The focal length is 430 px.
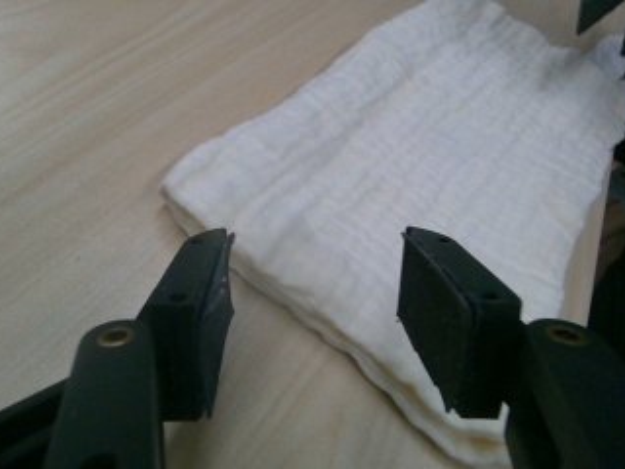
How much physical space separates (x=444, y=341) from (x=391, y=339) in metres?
0.058

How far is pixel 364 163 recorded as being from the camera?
0.578 feet

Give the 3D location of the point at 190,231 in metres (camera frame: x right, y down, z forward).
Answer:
(-0.041, -0.001, 0.138)

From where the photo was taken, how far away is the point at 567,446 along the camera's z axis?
0.183 ft

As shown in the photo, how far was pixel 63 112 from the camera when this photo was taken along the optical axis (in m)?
0.150

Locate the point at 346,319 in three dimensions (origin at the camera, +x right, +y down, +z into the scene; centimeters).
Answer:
(1.0, 2.7, 13.6)

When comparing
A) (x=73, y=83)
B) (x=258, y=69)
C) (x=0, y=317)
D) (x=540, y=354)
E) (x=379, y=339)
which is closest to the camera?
(x=540, y=354)

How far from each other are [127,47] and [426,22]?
16.5cm

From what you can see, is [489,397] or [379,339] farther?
[379,339]

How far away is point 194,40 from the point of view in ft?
0.646

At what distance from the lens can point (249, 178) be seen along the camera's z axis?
5.69 inches

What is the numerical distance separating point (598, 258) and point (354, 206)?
0.232 metres

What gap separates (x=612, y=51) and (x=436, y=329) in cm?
36.7

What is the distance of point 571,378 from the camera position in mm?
61

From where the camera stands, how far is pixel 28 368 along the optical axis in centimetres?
10.6

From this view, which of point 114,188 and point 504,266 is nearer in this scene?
point 114,188

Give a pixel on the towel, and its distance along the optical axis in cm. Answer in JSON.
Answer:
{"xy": [430, 196], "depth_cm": 18.2}

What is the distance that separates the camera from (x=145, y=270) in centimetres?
13.0
